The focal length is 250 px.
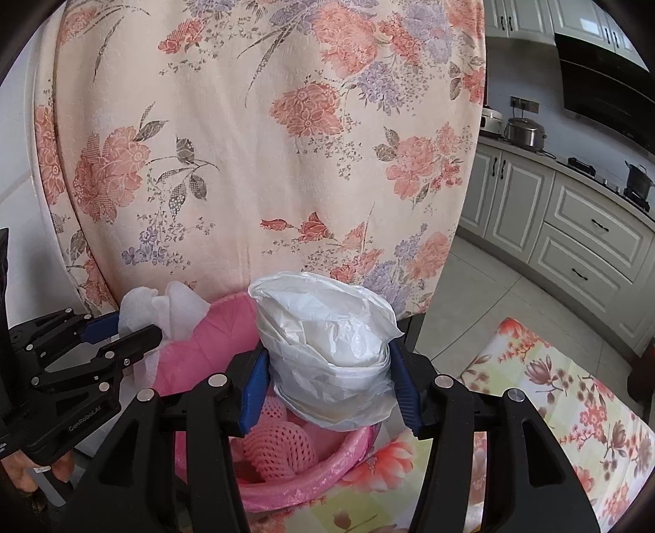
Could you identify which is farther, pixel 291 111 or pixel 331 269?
pixel 331 269

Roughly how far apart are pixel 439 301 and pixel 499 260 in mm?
687

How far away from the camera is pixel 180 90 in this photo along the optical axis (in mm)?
174

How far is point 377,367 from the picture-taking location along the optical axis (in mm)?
95

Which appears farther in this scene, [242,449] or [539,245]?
[539,245]

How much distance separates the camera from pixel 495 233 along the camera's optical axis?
1.440 metres

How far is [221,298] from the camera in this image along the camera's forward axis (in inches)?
12.87

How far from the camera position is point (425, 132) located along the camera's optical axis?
349mm

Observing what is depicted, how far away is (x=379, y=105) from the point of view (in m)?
0.293

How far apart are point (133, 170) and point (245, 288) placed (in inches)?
8.62

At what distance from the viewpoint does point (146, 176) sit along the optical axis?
7.54 inches

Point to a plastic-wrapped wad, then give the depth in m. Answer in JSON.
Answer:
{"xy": [327, 336], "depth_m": 0.095}

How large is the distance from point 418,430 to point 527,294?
1663mm

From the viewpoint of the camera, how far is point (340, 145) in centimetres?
28.1

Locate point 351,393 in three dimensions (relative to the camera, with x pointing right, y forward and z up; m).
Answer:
(0.009, 0.095, -0.050)

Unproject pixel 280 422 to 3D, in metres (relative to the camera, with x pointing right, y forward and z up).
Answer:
(-0.058, 0.260, -0.181)

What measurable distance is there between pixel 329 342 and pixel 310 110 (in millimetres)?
258

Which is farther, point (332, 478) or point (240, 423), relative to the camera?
point (332, 478)
